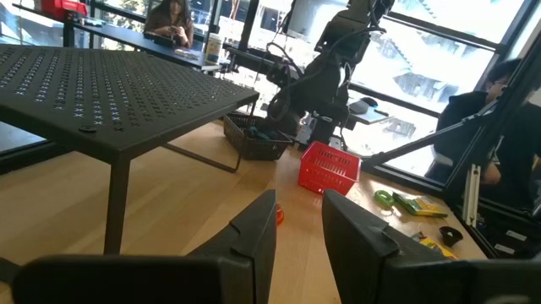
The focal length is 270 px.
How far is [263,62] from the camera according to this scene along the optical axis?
1.29m

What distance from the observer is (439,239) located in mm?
515

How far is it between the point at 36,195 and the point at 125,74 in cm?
17.9

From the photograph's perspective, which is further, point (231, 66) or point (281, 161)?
point (231, 66)

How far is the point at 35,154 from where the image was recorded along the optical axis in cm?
38.0

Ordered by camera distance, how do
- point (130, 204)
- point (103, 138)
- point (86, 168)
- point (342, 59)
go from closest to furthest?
1. point (103, 138)
2. point (130, 204)
3. point (86, 168)
4. point (342, 59)

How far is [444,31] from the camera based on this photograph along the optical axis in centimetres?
186.4

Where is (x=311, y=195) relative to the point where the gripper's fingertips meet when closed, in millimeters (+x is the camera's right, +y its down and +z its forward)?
(63, 57, 410)

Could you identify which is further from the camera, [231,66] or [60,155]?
[231,66]

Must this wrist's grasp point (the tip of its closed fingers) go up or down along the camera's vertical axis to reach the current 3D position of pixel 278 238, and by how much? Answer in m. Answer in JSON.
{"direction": "down", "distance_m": 0.096}

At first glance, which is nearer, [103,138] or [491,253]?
[103,138]

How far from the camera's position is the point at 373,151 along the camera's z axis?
77.0 cm

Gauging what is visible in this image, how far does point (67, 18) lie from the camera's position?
214.5 centimetres

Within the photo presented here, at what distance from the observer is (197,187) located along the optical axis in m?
0.44

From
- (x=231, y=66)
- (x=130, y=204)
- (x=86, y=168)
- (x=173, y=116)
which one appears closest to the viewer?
(x=173, y=116)

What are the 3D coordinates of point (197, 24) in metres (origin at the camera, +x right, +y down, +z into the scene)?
(-0.654, -1.131, 2.363)

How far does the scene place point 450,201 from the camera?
695mm

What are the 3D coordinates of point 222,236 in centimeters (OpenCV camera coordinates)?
(-1.2, 2.0, 6.8)

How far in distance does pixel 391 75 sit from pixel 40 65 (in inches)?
84.70

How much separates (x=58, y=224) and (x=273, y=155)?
0.40m

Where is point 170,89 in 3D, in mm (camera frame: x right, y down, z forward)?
(-118, -75, 313)

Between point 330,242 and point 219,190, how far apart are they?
1.213 feet

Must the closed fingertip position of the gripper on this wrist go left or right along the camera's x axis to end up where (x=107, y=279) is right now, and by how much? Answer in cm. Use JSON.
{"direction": "left", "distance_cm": 3.2}

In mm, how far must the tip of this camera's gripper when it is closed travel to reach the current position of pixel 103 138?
136

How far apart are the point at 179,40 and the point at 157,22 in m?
0.26

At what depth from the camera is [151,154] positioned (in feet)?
1.60

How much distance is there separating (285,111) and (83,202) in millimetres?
333
